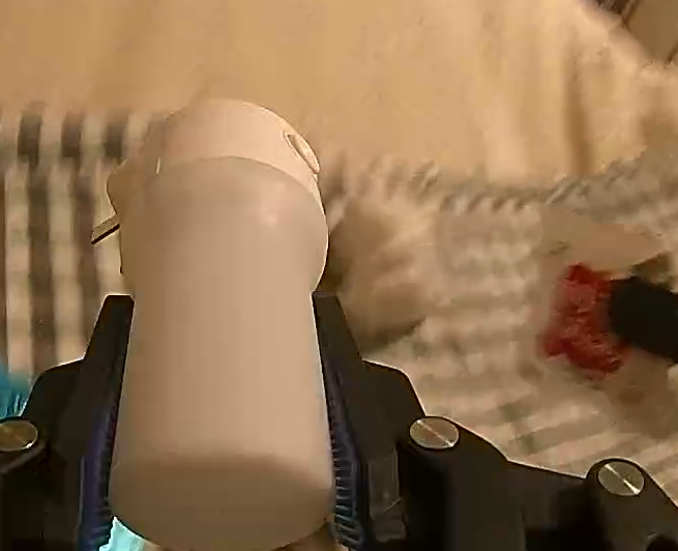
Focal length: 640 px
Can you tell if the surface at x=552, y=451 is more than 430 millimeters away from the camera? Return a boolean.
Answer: false
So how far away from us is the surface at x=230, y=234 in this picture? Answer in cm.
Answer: 10.7 centimeters
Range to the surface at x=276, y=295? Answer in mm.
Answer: 102 millimeters
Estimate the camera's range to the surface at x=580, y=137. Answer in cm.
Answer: 43.8 centimeters
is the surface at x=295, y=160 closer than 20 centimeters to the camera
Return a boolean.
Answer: true
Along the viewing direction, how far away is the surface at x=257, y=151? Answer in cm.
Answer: 11.4 centimeters
